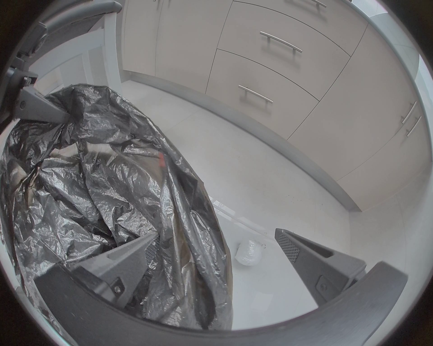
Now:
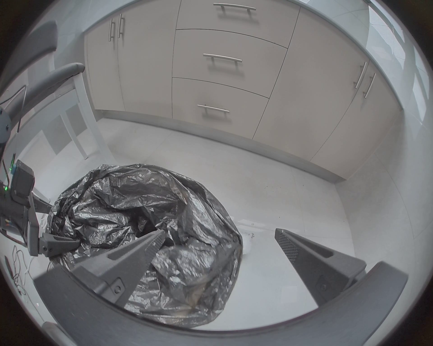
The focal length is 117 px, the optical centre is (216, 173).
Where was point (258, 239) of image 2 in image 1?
[267, 250]
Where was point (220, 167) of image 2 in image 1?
[246, 160]
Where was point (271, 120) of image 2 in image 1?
[314, 126]
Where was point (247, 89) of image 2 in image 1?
[298, 83]
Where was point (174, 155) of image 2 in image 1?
[198, 134]
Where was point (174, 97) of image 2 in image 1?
[214, 71]
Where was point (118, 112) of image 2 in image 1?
[147, 77]
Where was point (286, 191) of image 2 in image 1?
[305, 206]
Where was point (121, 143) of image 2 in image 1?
[143, 109]
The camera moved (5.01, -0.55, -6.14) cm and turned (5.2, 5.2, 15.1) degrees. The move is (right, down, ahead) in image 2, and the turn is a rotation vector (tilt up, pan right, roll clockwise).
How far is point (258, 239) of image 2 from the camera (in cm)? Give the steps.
In image 1: (267, 250)
Lens distortion: too large to triangulate
Depth: about 37.5 cm
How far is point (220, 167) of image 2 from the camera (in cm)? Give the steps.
In image 1: (246, 160)
Lens distortion: small
With the camera's turn undone = (246, 160) rotated by (-5.2, -5.2, -15.1) degrees = (232, 165)
Shift in x = 232 - 220 = 12 px
Pixels from centre = 232 - 216 = 16 px
Depth = (focal length * move right - pixels from centre * move ahead) / shift = (117 * 5.01 - 16 * (-6.14)) / 12 = (586.17 - (-98.24)) / 12 = 684.41 / 12 = 57.0 cm
